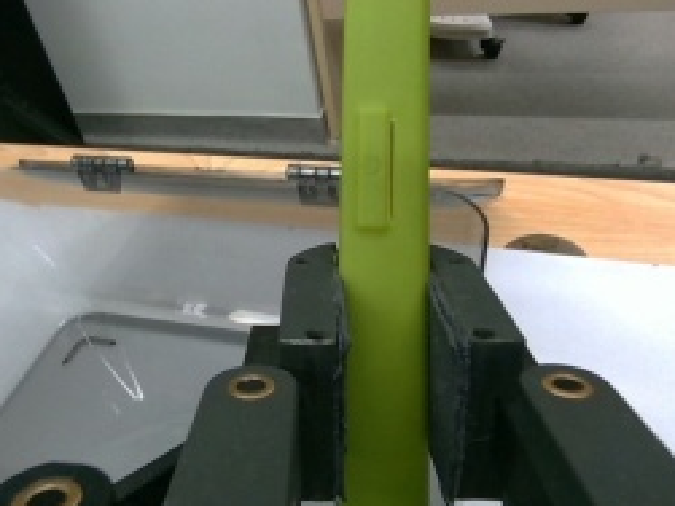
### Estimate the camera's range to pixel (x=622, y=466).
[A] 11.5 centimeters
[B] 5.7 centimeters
[B]

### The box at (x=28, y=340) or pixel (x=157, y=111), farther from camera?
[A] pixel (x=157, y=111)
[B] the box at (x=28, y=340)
[A]

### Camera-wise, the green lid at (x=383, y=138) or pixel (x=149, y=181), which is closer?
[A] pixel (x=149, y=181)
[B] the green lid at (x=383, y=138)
[B]

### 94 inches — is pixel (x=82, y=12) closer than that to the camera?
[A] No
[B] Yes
[B]

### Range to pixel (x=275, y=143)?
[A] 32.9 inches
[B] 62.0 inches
[B]

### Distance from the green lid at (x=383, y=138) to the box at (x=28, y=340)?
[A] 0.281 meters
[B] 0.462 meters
[A]

